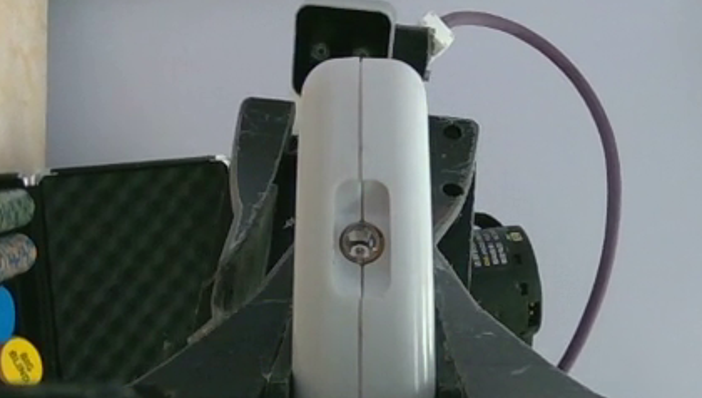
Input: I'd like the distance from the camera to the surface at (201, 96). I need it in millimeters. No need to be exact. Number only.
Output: 967
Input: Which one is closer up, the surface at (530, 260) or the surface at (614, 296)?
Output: surface at (530, 260)
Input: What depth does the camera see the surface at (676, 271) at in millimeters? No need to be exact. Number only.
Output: 922
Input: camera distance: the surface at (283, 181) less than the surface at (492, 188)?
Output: Yep
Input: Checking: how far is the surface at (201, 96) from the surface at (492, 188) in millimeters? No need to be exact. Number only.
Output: 406
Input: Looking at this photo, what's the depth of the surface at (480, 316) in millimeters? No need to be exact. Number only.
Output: 108
